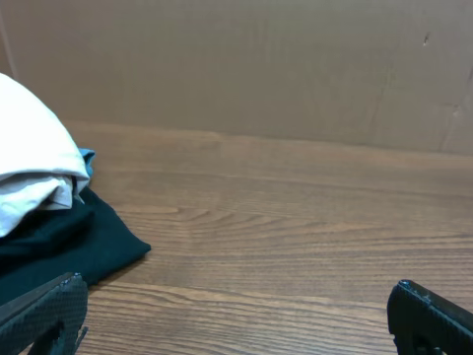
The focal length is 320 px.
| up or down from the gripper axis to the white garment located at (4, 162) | Down |
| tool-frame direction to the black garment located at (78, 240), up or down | Down |
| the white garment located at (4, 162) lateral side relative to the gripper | Left |
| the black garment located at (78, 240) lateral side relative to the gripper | Left |
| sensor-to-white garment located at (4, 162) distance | 9.5 inches |
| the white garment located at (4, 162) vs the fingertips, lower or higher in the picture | Higher |
